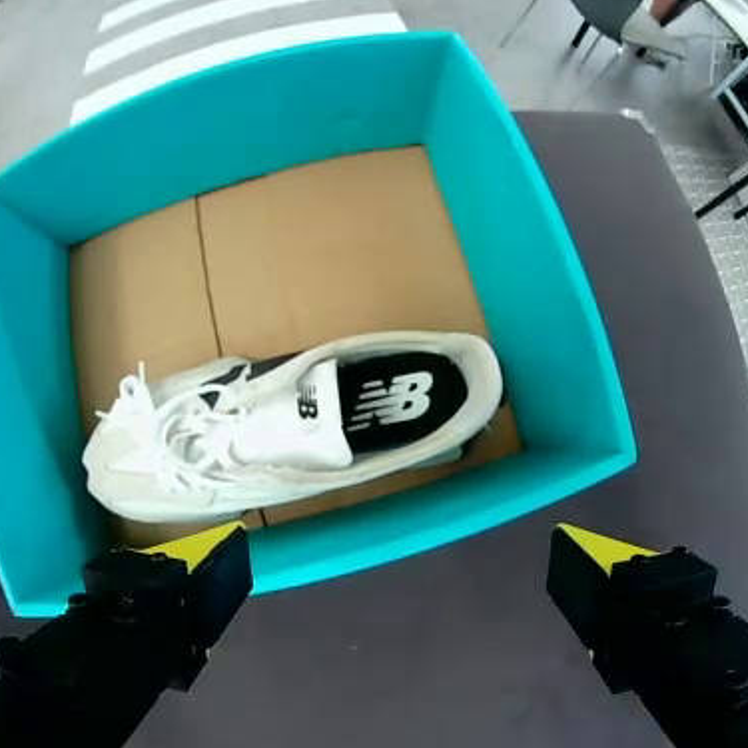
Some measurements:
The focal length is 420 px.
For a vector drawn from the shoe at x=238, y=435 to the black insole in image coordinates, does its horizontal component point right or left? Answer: right
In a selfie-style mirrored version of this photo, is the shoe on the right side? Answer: yes
